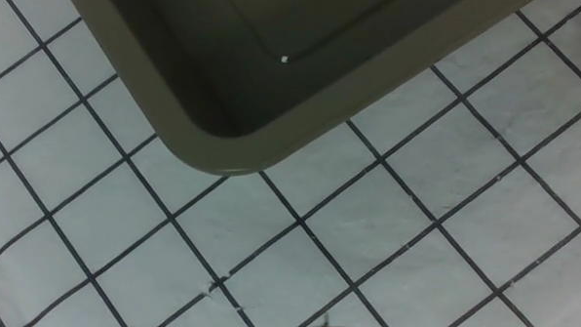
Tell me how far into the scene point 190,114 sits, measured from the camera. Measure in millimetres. 345
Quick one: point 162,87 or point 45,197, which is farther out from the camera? point 45,197
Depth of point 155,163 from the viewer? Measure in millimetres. 427
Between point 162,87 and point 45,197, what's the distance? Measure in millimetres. 120
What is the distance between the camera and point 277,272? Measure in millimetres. 407
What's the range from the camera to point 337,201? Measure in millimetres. 414
